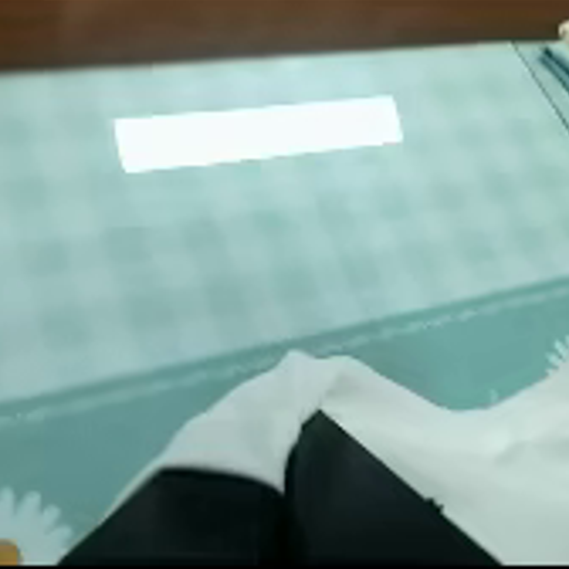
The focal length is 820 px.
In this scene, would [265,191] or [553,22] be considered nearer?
[265,191]

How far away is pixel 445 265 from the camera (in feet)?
2.916

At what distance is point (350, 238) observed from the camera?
2.842 ft

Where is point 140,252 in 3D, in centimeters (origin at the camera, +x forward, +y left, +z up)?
(77.7, 13.7, 3.1)

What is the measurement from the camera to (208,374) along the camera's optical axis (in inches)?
28.88

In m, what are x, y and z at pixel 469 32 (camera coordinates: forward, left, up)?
(1.114, -0.252, 0.345)

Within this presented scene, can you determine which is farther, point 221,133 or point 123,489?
point 221,133

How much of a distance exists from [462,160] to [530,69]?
230mm

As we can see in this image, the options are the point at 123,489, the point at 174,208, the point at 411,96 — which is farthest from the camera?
the point at 411,96

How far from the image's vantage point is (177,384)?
719 millimetres

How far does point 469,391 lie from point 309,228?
0.233 metres

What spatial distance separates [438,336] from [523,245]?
0.186m

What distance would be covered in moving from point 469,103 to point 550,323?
0.315 m

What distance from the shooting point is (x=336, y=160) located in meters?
0.918

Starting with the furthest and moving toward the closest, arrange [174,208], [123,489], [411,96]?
[411,96] → [174,208] → [123,489]

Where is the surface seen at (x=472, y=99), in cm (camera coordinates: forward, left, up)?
(104.5, -24.1, 23.7)

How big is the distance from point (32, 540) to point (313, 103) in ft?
1.886

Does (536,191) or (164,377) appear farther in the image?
(536,191)

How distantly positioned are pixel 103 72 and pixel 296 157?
0.227 metres

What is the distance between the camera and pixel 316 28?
1024 millimetres

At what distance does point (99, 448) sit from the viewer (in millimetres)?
666

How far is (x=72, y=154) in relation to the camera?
816 mm

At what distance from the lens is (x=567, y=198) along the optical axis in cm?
100.7
